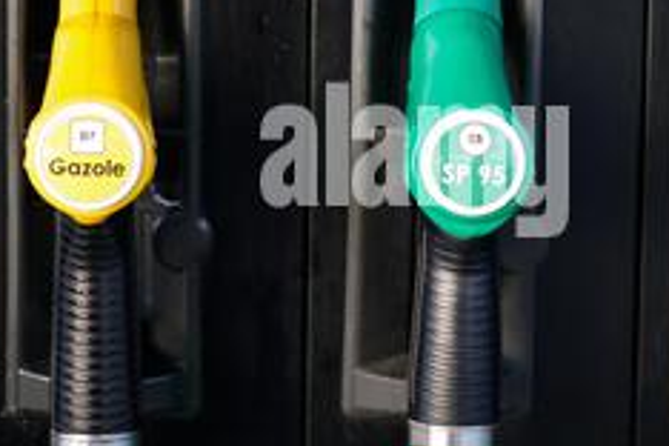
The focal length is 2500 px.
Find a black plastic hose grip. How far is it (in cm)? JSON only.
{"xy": [92, 333], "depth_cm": 134.8}
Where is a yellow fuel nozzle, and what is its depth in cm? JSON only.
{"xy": [92, 98], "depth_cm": 130.0}
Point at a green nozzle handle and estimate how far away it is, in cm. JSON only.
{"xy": [461, 104], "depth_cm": 130.1}
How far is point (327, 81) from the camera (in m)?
1.43
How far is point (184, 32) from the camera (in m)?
1.42
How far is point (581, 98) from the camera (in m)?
1.44
